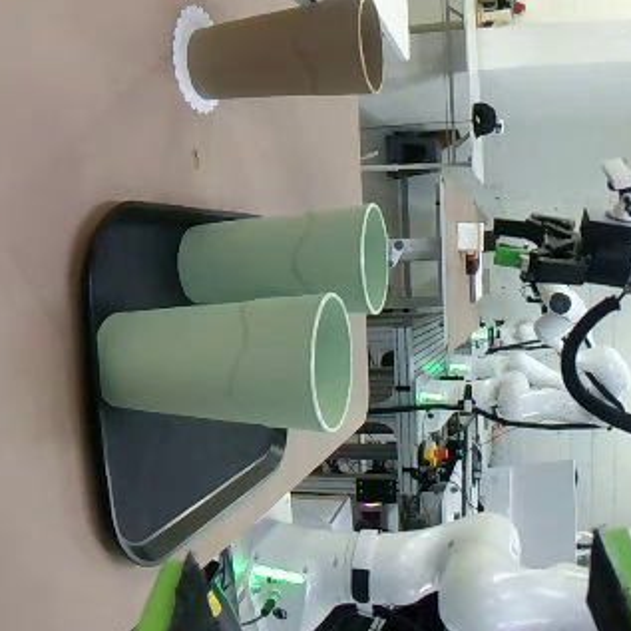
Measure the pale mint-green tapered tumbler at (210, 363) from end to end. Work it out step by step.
True span ≈ 16.8 cm
Opposite edges: (100, 363), (351, 363)
Apparent span = 351 − 100 = 251 px
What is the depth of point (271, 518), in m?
1.066
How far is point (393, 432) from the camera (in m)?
2.588
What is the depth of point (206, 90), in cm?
59.5
